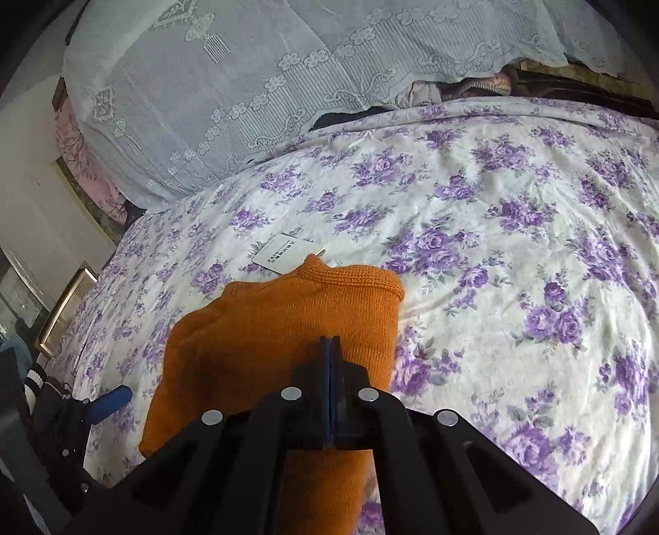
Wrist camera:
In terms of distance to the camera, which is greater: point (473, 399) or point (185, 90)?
point (185, 90)
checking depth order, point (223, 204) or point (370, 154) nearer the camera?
point (370, 154)
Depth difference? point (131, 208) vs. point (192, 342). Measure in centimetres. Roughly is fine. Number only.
83
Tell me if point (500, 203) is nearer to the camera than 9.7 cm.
nope
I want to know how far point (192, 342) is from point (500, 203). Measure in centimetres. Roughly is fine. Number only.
27
